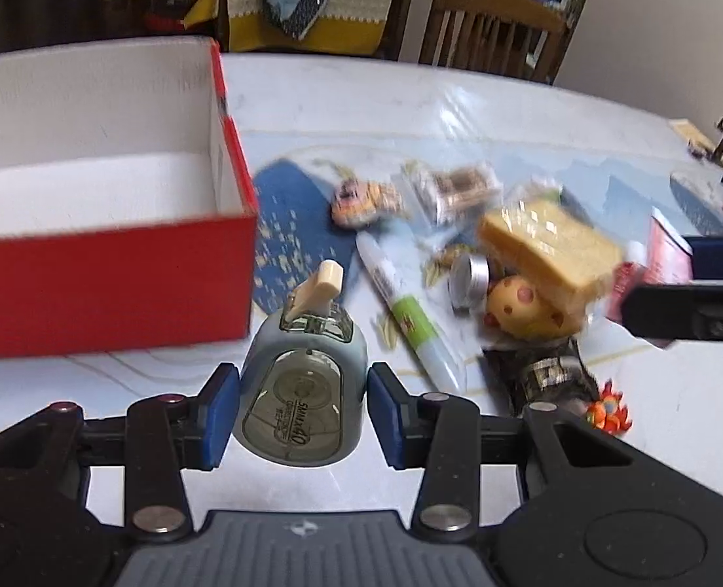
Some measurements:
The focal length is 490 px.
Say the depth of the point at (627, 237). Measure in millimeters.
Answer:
Estimated at 481 millimeters.
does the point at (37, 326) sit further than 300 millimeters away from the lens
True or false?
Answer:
False
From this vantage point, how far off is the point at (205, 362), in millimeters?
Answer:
The depth is 284 millimeters.
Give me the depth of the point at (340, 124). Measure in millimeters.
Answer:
I'd estimate 486 millimeters.
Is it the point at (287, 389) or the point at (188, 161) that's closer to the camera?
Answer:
That would be the point at (287, 389).
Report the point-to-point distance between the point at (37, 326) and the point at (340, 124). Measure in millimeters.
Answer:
Straight line: 360 millimeters.
